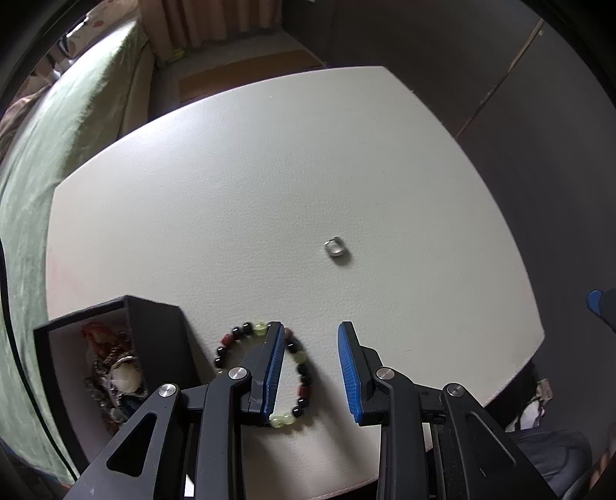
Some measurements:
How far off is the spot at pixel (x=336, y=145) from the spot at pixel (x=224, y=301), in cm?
14 cm.
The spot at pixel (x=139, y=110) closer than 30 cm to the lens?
No.
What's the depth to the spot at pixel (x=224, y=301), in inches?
5 in.
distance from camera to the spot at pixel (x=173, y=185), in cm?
15 cm.
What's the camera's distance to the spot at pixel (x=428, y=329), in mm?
142 mm.
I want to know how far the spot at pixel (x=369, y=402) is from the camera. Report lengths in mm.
68 mm.
